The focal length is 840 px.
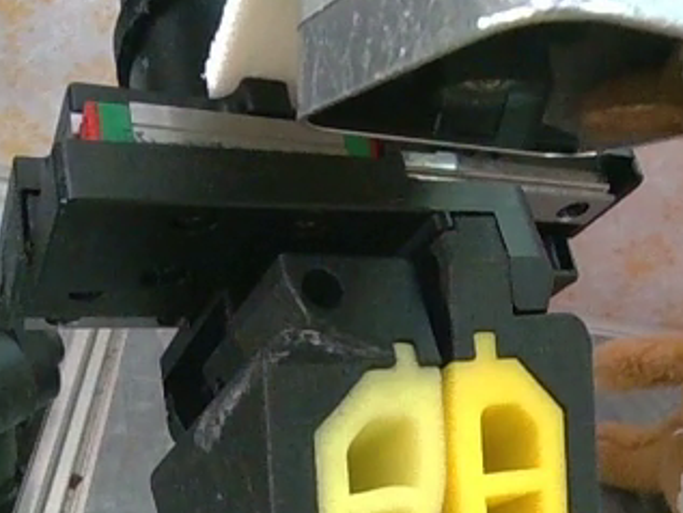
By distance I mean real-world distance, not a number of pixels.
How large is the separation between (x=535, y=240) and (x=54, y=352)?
13.95 inches

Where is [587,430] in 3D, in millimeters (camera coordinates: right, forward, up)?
(37, 125, -26)

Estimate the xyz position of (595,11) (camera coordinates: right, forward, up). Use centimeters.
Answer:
(1.8, 6.0, 1.7)

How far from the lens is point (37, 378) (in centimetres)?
41.8

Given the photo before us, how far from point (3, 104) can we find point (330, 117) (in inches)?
26.09

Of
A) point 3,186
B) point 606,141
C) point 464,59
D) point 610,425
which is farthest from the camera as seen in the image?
point 3,186

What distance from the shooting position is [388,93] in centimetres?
8.5

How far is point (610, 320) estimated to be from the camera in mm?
774

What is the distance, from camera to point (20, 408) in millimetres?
414

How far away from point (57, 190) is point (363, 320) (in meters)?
0.042

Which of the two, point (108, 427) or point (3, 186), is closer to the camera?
point (108, 427)

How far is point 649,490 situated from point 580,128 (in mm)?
537

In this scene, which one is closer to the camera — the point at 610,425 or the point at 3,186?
the point at 610,425

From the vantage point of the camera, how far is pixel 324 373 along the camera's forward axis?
4.20 inches

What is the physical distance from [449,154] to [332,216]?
2.6cm

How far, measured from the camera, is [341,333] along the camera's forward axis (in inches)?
4.36

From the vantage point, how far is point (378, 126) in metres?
0.097

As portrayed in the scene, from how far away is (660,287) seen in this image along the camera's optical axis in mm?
811

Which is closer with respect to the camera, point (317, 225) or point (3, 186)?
point (317, 225)

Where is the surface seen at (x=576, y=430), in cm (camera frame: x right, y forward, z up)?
(3.5, 12.4, -2.6)

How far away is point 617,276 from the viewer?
803 millimetres

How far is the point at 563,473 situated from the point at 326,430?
39mm

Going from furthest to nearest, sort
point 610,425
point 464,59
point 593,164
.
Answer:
point 610,425 → point 593,164 → point 464,59
